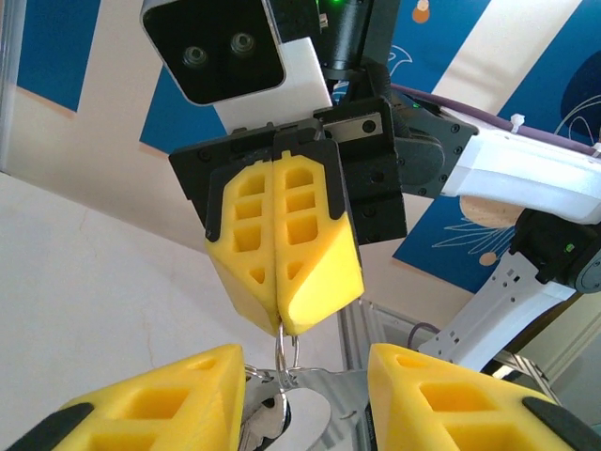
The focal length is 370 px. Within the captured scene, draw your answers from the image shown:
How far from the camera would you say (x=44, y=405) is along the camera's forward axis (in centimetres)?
37.8

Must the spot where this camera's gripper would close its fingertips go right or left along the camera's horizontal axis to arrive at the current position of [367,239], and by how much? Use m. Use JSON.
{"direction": "right", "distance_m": 0.032}

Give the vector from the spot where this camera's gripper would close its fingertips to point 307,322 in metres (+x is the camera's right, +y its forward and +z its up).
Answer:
(0.000, 0.020, 0.005)

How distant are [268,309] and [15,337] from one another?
453 millimetres

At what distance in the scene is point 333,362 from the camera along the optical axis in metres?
0.628

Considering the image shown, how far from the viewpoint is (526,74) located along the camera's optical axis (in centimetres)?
60.8

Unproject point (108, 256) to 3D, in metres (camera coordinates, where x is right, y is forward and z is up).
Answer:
(-0.305, 0.581, -0.049)

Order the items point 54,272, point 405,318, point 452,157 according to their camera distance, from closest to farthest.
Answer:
point 452,157 → point 54,272 → point 405,318

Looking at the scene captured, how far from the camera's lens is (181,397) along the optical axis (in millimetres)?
71

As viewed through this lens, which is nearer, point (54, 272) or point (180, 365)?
point (180, 365)

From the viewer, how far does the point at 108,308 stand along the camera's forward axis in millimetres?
505

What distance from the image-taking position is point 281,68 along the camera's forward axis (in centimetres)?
14.0

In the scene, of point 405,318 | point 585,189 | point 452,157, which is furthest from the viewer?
point 405,318

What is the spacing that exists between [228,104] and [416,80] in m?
0.535

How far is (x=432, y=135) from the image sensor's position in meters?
0.248

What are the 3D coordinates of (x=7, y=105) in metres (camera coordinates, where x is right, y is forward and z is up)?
(-0.500, 0.622, 0.203)

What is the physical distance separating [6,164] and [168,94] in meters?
0.347

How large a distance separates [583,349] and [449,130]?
7.012ft

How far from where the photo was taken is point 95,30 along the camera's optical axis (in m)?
0.575

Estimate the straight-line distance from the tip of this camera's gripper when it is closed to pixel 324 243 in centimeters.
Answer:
3.7

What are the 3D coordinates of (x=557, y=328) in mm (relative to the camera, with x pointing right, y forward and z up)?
(1245, 1776, -502)

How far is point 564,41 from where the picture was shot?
584mm

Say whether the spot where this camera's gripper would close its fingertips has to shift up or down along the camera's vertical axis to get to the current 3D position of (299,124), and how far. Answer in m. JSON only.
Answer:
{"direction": "up", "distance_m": 0.077}

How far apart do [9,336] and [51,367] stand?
0.199 feet

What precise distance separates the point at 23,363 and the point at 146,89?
439 millimetres

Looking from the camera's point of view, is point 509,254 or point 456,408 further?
point 509,254

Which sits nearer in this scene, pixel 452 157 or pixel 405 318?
pixel 452 157
